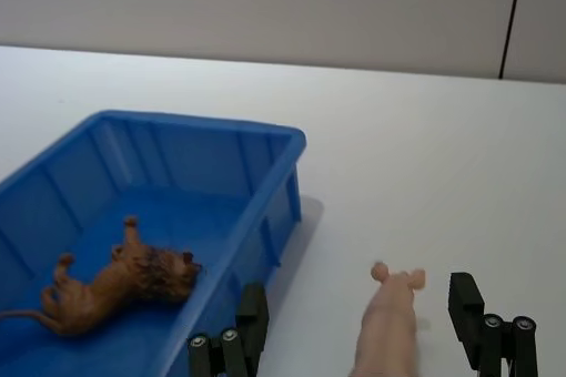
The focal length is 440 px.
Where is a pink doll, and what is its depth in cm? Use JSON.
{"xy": [385, 356], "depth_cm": 20.3}
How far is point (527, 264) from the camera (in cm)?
30.5
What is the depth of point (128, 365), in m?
0.255
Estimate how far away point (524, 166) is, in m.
0.390
